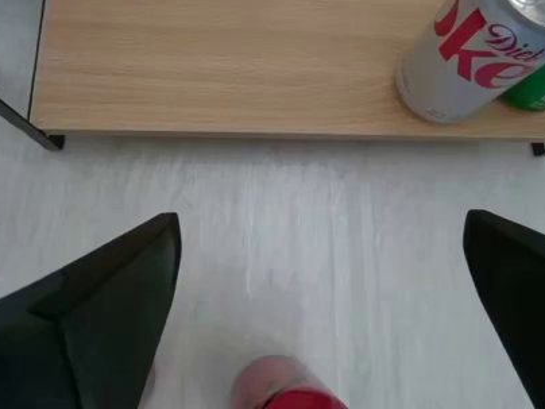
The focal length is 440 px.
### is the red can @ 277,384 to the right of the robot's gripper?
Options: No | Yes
No

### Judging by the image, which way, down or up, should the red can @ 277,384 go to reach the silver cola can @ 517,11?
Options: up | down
up

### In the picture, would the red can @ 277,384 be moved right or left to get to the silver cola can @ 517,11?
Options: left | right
right

